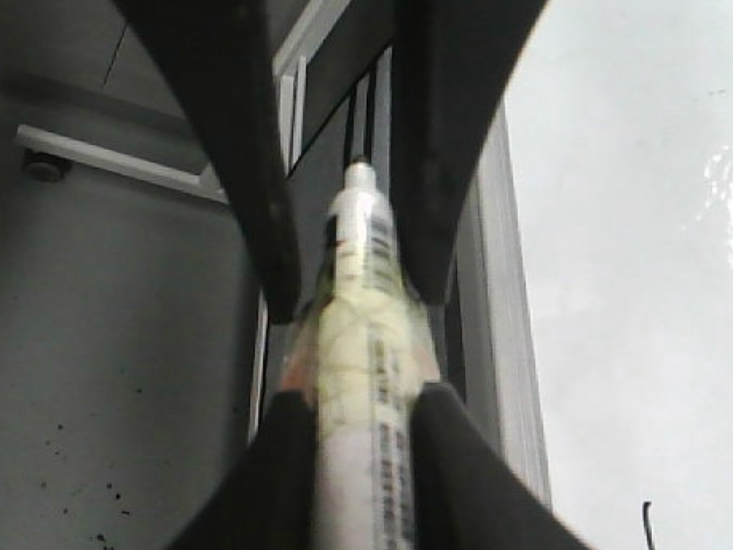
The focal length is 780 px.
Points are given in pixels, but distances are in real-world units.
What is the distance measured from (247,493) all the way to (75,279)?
3.687 ft

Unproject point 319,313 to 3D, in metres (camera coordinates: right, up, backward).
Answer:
(-0.008, -0.006, -0.126)

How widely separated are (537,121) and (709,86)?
8.6 centimetres

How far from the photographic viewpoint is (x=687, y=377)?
0.331 meters

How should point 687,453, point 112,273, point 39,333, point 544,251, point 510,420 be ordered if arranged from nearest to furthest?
point 687,453 → point 510,420 → point 544,251 → point 39,333 → point 112,273

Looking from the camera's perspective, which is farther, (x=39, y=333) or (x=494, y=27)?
(x=39, y=333)

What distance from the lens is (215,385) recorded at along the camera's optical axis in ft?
3.838

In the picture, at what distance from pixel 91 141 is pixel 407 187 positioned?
1.162 metres

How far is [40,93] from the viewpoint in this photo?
1.175m

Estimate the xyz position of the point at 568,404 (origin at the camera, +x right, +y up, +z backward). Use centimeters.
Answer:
(9.0, -5.7, -35.2)

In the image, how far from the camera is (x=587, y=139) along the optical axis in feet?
1.328

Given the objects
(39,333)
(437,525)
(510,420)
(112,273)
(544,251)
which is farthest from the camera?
(112,273)

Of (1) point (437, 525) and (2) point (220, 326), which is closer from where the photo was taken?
(1) point (437, 525)

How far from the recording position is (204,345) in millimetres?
1186

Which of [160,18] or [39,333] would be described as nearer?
[160,18]

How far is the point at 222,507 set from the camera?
0.083m

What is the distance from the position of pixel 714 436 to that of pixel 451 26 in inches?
10.18

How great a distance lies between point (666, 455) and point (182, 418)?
0.899 meters

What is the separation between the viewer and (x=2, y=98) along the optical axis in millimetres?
1181

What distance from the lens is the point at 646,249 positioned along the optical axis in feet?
1.194

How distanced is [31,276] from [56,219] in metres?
0.101

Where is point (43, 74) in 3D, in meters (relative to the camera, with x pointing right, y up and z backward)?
(-0.474, 0.295, -1.140)

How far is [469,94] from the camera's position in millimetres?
121
